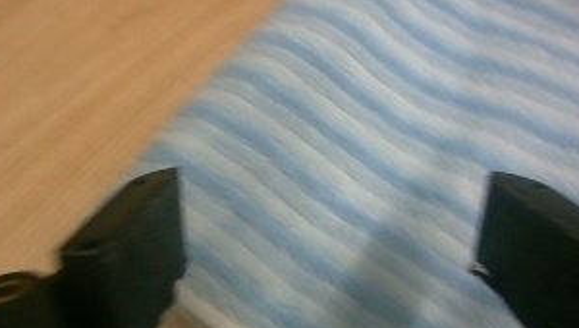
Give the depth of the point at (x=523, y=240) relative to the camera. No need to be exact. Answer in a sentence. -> From the lens, the point at (x=523, y=240) is about 3 in away.
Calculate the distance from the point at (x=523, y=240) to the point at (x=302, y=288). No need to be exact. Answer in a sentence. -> The point at (x=523, y=240) and the point at (x=302, y=288) are 3 in apart.
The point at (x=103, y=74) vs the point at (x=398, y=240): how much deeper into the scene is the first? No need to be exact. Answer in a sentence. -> Subtracting the depth of the point at (x=398, y=240) from that of the point at (x=103, y=74) gives 1 in.
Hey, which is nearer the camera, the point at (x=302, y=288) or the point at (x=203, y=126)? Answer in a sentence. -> Comparing the point at (x=302, y=288) with the point at (x=203, y=126), the nearer to the camera is the point at (x=302, y=288).
